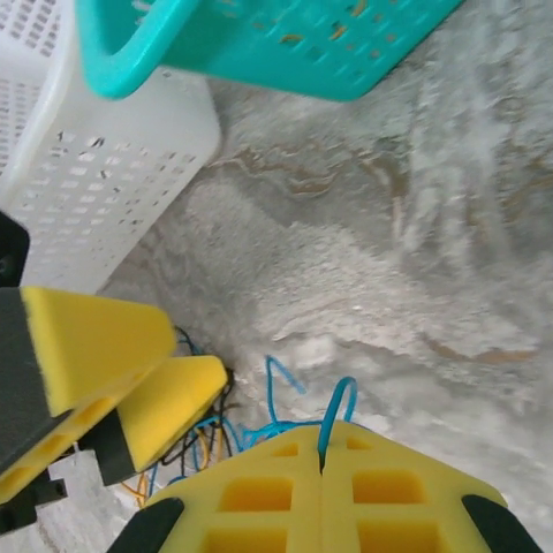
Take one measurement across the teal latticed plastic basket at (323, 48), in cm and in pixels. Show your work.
Physical size ≈ 12.2 cm
Edge pixels: (82, 50), (409, 50)
Size in pixels = 409 − 82 = 327 px
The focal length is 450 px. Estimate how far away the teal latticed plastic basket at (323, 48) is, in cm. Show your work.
Distance from the camera = focal length × physical size / size in pixels = 450 × 12.2 / 327 = 16.8 cm
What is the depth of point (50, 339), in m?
0.112
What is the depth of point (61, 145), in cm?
19.8
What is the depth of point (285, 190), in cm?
23.1
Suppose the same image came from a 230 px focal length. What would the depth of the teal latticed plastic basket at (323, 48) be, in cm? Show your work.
Distance from the camera = focal length × physical size / size in pixels = 230 × 12.2 / 327 = 8.6 cm
